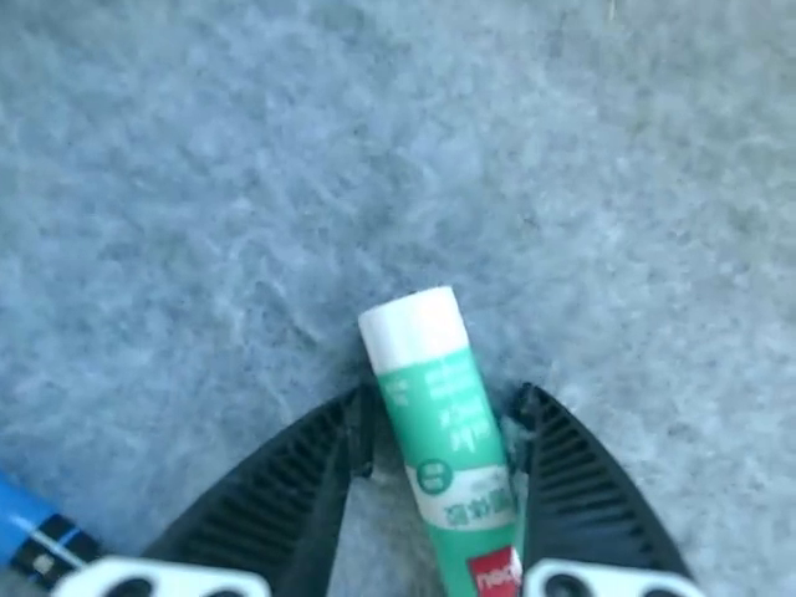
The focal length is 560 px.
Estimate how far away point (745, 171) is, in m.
0.135
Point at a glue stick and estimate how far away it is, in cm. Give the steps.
Pixel: (442, 434)
Endpoints: (404, 463), (501, 432)
Span in pixels = sqrt((501 - 404)^2 + (463 - 432)^2) = 102 px
True span ≈ 2.1 cm
Distance from the camera = focal length * true span / span in pixels = 560 * 2.1 / 102 = 11.5 cm
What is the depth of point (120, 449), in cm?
11.5
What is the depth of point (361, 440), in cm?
11.1
